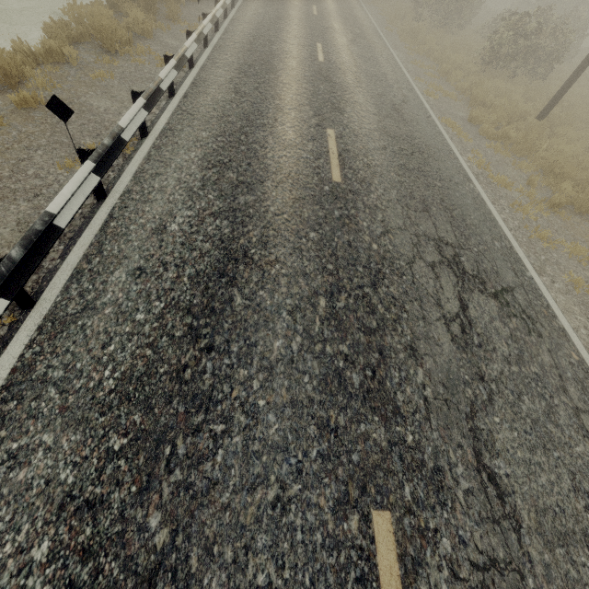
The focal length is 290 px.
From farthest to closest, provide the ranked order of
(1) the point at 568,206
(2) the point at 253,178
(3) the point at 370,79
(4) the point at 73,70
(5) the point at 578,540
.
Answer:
(3) the point at 370,79 → (1) the point at 568,206 → (4) the point at 73,70 → (2) the point at 253,178 → (5) the point at 578,540

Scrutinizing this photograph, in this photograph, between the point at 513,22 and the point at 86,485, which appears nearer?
the point at 86,485

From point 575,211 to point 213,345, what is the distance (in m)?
9.59

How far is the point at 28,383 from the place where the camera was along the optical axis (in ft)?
9.14

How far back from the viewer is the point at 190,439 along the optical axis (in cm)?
269

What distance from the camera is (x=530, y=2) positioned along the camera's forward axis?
2975 cm

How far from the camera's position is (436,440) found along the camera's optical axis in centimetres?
308

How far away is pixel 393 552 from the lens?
96.2 inches

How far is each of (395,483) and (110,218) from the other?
4814mm

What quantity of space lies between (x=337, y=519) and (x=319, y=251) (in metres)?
3.22

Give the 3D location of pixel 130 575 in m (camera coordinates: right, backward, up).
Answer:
(-1.18, -2.12, -2.02)

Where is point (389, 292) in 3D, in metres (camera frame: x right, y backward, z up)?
(1.37, -4.23, 0.03)

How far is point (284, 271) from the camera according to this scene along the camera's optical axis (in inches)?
161

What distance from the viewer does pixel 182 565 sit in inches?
86.1

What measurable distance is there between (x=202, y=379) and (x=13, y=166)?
493cm

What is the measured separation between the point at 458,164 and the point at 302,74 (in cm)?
548

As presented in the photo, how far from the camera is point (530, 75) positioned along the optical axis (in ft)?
50.1

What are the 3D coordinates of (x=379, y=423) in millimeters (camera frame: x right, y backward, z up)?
(886, -3064, -1345)

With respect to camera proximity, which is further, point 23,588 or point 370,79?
point 370,79

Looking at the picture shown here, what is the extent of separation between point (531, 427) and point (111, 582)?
428 centimetres

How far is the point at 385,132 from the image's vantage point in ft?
25.0

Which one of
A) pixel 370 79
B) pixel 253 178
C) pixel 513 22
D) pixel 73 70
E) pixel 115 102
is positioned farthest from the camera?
pixel 513 22

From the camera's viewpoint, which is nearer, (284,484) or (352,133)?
(284,484)
